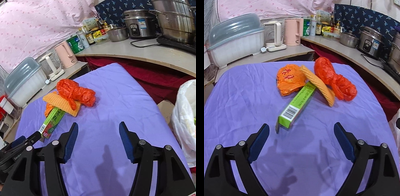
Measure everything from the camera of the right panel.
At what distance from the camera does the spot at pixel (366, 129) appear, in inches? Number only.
8.1
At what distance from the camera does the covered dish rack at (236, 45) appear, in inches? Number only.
14.9
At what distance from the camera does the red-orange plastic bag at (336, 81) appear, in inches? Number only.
9.5
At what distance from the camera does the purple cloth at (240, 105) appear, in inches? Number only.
8.7
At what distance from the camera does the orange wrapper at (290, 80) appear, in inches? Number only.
10.7
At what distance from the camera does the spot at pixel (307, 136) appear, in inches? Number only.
7.4
